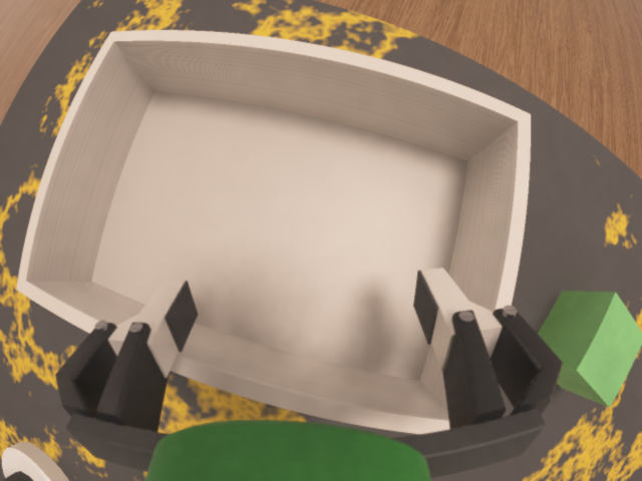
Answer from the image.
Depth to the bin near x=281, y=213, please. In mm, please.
172 mm
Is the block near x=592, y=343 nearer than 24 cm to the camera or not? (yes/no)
Yes
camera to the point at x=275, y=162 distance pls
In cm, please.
18 cm
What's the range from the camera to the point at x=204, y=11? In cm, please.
19 cm
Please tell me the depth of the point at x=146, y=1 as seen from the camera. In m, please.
0.20 m
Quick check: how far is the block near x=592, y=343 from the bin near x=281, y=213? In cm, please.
18 cm
